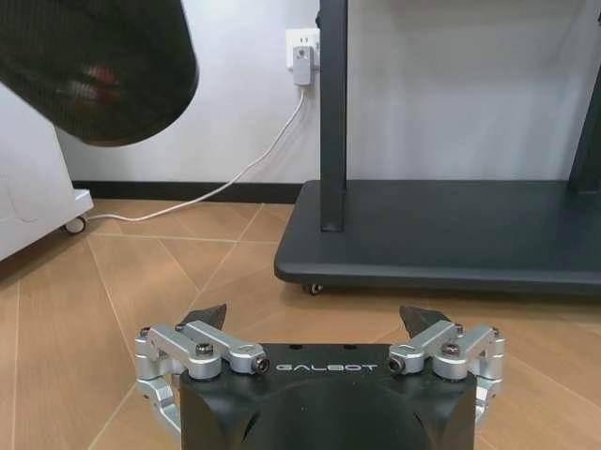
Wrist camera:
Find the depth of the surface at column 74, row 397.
47.3 cm
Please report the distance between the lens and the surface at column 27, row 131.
74.2 cm
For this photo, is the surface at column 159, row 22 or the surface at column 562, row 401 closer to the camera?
the surface at column 159, row 22
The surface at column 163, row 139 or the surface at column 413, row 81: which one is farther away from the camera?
the surface at column 163, row 139
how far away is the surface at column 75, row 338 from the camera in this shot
57.3 cm
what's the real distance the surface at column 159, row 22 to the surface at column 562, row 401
58.2 cm
